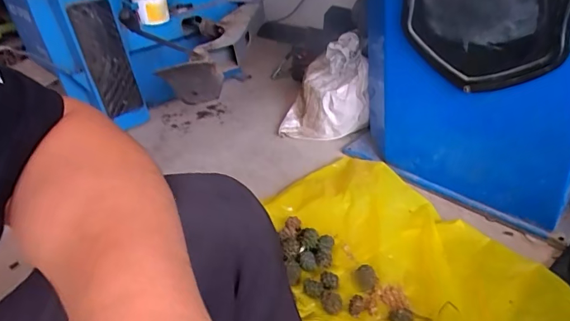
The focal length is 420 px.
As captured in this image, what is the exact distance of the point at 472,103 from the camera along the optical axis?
35.48 inches

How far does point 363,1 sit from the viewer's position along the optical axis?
51.52 inches

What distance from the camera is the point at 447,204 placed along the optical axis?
3.371 ft

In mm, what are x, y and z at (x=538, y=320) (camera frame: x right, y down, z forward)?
(458, 290, 712)

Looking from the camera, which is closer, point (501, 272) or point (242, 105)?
point (501, 272)

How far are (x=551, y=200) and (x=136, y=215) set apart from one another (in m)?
0.933

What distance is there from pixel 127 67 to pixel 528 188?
1.252m

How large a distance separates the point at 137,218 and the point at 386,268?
738 millimetres

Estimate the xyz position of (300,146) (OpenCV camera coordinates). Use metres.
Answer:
(0.056, -0.047, 1.399)

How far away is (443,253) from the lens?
90.5cm

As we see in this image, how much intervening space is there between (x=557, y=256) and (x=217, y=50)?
107.0 centimetres

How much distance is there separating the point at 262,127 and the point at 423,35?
780 millimetres

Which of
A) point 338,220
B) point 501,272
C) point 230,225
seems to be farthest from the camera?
point 338,220

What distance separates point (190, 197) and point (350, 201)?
0.740 metres

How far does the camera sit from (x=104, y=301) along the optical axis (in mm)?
191

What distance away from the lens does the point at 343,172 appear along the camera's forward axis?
45.58 inches

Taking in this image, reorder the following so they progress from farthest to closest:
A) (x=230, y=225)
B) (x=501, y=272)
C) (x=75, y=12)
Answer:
(x=75, y=12)
(x=501, y=272)
(x=230, y=225)

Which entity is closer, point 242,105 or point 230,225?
point 230,225

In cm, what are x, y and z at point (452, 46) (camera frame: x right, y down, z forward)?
(35.8, -24.3, 84.7)

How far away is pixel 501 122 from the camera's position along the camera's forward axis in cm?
87.4

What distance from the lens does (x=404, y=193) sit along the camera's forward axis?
104.9 cm

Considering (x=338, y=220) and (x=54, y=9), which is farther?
(x=54, y=9)

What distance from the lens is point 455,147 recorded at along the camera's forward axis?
104.2cm
